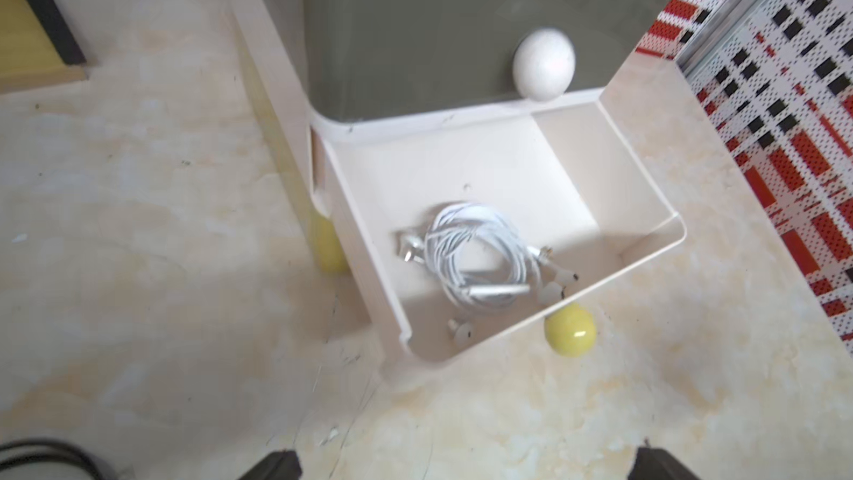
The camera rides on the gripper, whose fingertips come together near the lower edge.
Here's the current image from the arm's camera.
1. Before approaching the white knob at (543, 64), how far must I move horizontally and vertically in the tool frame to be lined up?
right by 0.035 metres, then up by 0.089 metres
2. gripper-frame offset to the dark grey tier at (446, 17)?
left by 0.007 metres, then up by 0.104 metres, then forward by 0.101 metres
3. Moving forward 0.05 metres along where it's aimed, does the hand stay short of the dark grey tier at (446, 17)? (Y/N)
Y
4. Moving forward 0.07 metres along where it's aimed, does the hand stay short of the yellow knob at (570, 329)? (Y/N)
Y
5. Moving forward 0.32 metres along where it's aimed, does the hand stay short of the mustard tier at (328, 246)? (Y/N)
N
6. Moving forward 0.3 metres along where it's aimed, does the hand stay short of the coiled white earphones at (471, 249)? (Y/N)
N
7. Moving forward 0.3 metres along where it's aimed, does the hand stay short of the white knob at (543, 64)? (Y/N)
N
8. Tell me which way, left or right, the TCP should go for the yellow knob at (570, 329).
right
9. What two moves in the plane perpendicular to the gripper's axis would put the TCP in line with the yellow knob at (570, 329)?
right by 0.057 metres, then down by 0.030 metres
